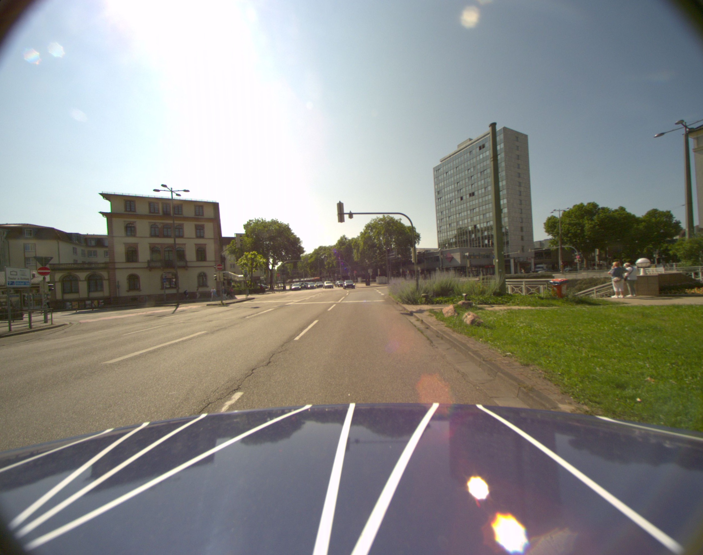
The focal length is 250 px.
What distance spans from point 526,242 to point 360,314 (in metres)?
84.5

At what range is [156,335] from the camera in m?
8.97

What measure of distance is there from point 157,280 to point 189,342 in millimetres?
39137

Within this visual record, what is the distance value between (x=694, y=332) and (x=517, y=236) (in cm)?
8309

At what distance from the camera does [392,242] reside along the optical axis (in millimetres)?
76700

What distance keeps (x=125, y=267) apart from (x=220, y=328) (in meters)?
38.6

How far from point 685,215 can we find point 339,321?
31.3 m

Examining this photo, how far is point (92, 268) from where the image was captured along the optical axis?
34630mm

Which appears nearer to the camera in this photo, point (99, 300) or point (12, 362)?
point (12, 362)

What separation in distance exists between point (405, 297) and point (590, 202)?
101m

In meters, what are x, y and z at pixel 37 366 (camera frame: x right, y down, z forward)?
(-7.48, 2.04, 5.86)

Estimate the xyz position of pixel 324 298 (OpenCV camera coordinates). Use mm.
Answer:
(-2500, 1611, 21710)

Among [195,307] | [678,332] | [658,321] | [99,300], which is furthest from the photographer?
[99,300]

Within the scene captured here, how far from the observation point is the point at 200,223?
40523mm

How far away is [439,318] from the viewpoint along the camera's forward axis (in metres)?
8.28

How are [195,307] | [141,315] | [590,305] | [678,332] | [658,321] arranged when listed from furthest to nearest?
1. [195,307]
2. [141,315]
3. [590,305]
4. [658,321]
5. [678,332]

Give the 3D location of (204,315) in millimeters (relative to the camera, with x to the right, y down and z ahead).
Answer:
(-9020, 2159, 15053)

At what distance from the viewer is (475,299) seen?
434 inches

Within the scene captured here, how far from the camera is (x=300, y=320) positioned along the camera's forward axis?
34.1ft

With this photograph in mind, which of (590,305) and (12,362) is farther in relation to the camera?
(590,305)

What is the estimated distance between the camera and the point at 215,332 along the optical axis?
8713mm

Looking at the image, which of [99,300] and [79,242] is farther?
[79,242]

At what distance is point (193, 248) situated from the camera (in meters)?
39.7
